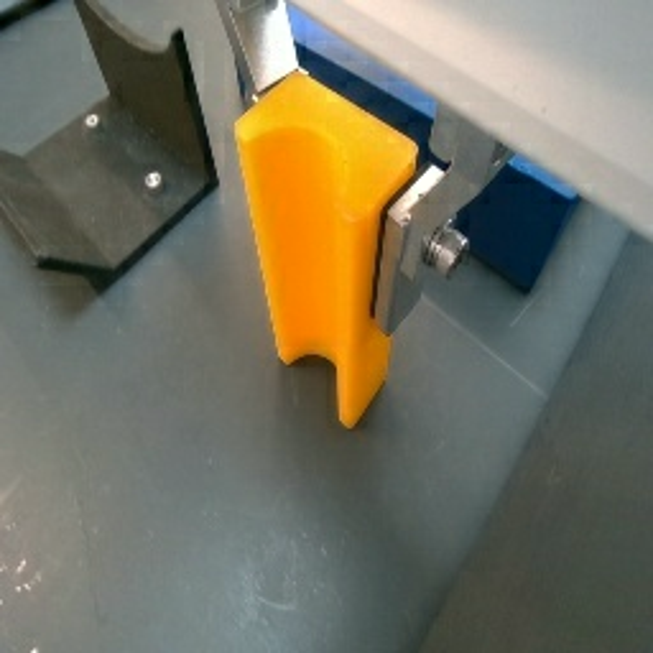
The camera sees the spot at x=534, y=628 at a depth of 0.12 m.
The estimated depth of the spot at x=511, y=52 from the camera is 0.07 m.
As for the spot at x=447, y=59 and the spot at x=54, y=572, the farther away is the spot at x=54, y=572.
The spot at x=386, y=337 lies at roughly 0.16 m from the camera.
